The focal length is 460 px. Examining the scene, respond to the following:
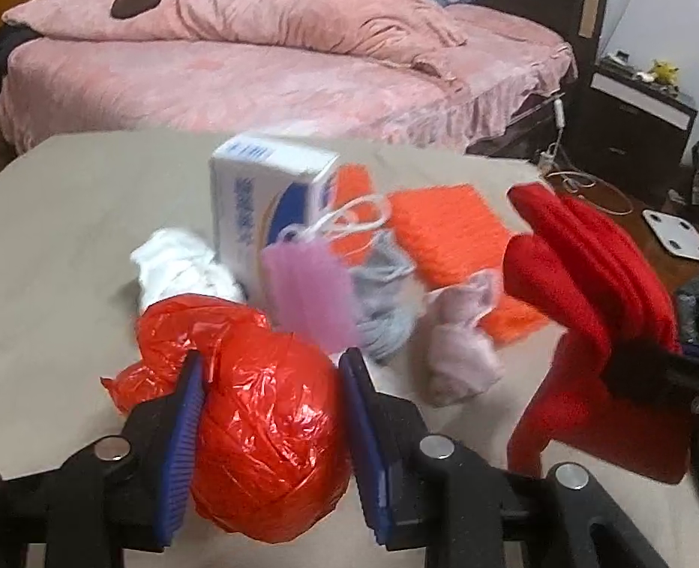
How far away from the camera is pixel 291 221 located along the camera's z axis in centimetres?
21.9

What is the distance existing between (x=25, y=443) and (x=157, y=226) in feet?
0.657

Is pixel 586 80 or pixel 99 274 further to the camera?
pixel 586 80

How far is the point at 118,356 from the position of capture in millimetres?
235

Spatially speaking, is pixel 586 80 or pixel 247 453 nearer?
pixel 247 453

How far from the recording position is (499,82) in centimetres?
116.3

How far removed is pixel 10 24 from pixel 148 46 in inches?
32.98

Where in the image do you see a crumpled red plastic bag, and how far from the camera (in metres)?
(269, 426), 0.101 metres

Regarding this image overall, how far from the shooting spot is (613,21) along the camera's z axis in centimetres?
163.9

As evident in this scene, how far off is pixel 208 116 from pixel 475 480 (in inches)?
25.94

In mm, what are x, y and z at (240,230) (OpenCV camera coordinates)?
(-57, -28, 234)

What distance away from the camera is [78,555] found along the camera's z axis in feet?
0.156

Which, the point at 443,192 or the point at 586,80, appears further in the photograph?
the point at 586,80

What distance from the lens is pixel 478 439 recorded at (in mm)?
229

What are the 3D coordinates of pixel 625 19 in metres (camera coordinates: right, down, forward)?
(1.359, -1.154, 1.598)

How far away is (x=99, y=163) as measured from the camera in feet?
1.306

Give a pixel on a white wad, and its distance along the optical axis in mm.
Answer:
(183, 268), 240 mm

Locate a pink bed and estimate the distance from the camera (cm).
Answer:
(273, 62), 88.8 cm

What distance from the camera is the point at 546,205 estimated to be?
5.48 inches

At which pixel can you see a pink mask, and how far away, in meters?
(310, 295), 0.199 meters

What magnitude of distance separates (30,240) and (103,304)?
111mm
